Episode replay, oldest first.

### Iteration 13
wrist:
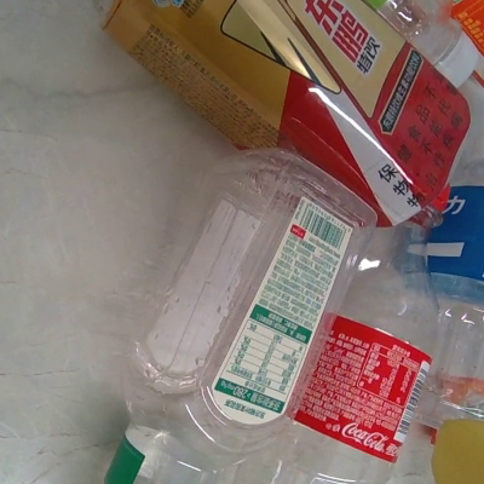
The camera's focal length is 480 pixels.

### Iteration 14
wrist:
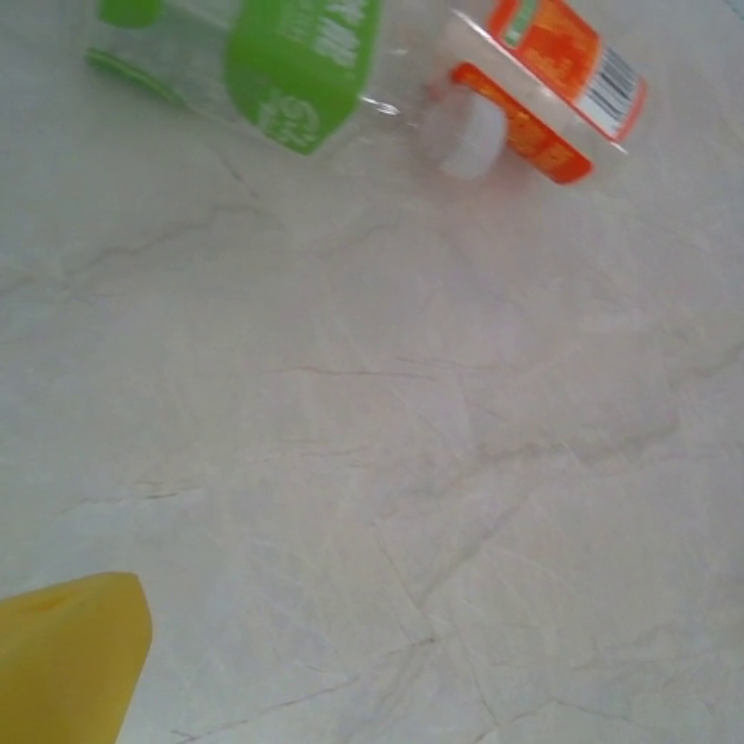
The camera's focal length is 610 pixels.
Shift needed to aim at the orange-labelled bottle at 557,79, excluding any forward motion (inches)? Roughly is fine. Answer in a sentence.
Getting the TCP in line with the orange-labelled bottle at 557,79 takes 2in right and 3in up.

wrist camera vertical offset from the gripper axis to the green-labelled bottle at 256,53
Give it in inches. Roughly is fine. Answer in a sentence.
Measured in the wrist cam image, the green-labelled bottle at 256,53's vertical distance from the end effector's aim line is 3in up.

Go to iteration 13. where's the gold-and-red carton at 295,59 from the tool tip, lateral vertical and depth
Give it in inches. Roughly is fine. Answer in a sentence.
In gripper coordinates, the offset from the fingertips to the gold-and-red carton at 295,59 is 1in right, 3in up and 4in forward.

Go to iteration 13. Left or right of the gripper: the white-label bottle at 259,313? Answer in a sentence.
To bring the tool in line with the white-label bottle at 259,313, nudge it right.

